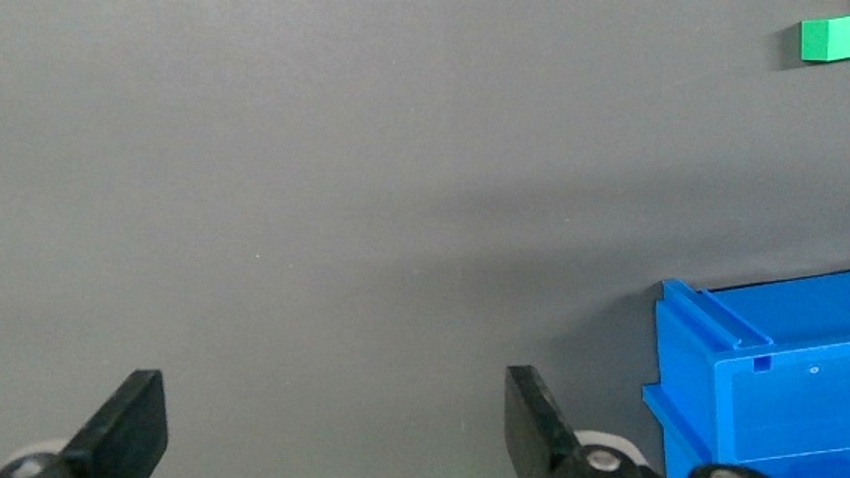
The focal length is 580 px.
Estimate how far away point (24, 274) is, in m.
0.595
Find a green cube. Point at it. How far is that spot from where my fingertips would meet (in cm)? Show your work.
Where the fingertips would meet: at (337, 407), depth ≈ 16.4 cm
Green cube: at (825, 38), depth ≈ 50.2 cm
Forward = object depth − fingertip depth = 50.2 − 16.4 = 33.8 cm
Right of the fingertips ≈ 40.3 cm
Down from the fingertips ≈ -19.2 cm
Straight-line distance = √(forward² + right² + down²) = √(33.8² + 40.3² + (-19.2)²) = 56.0 cm
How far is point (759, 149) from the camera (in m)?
0.546
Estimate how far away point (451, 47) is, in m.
0.532
